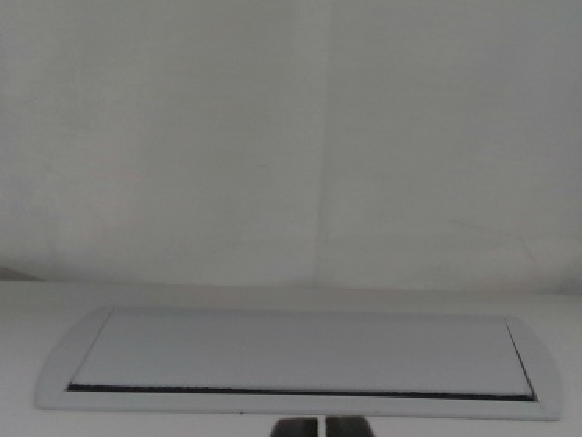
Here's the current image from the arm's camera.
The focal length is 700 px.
### Can you tell how far pixel x=77, y=158 is from the camera?
~55.4 centimeters

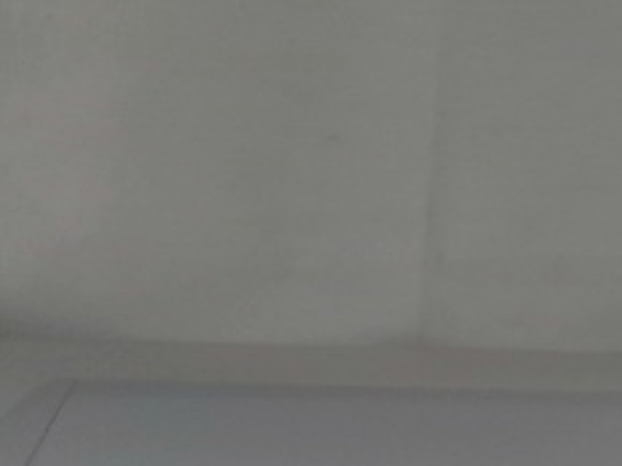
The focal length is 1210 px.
### Can you tell how far pixel x=462, y=143 is from the camera?
~53.2 centimeters

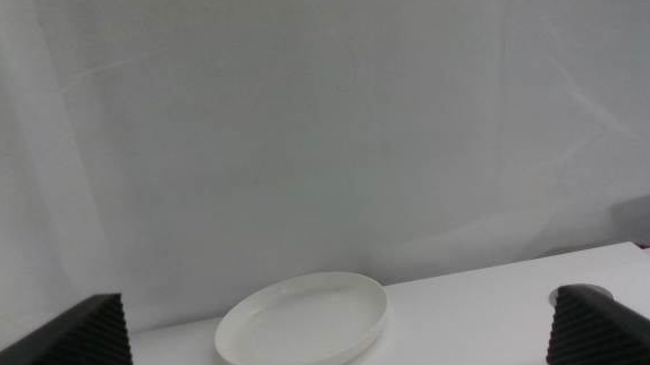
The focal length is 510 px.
### Can you tell how far pixel x=327, y=221 is from the camera?
~60.5 centimeters

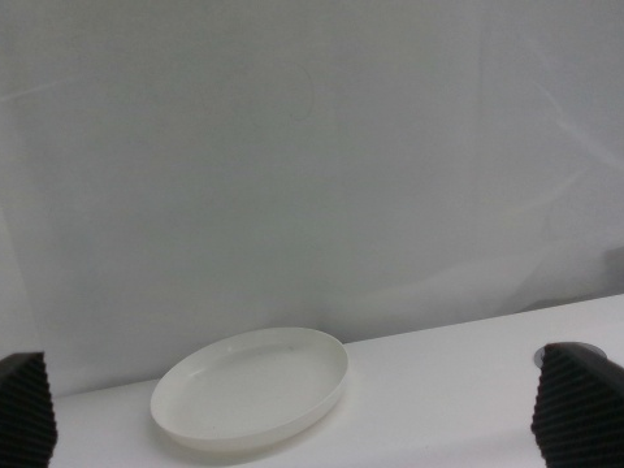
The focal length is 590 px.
### Can you tell how far pixel x=599, y=117 is from the camera?
~61.9 centimeters

